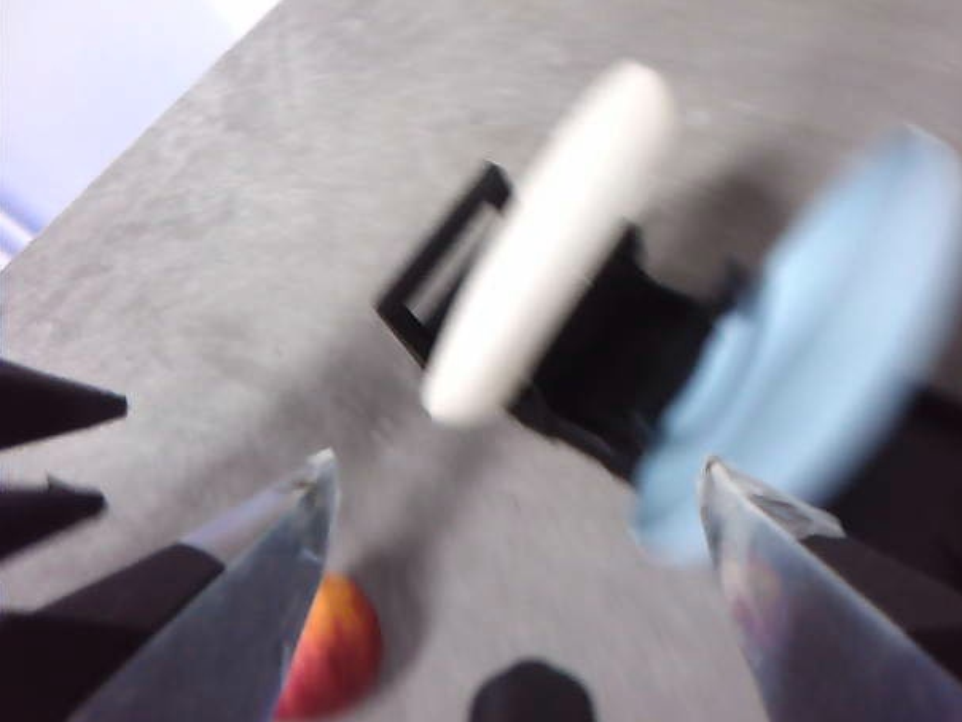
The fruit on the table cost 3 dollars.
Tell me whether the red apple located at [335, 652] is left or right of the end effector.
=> Left for the red apple located at [335, 652].
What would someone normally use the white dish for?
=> It looks like a plate, which is normally used for serving or eating food.
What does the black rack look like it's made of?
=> It looks like it's made of plastic or coated metal, though the blur makes it hard to be certain.
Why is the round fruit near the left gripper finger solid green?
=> It isn't green; the fruit is red with a yellow-orange patch.
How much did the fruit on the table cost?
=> 3 dollars
